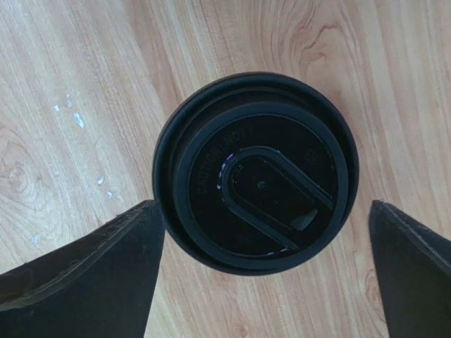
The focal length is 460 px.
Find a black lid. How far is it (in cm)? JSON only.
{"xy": [256, 152], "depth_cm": 17.8}
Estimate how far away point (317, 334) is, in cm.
32.5
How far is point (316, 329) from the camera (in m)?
0.32
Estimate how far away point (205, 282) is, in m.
0.30
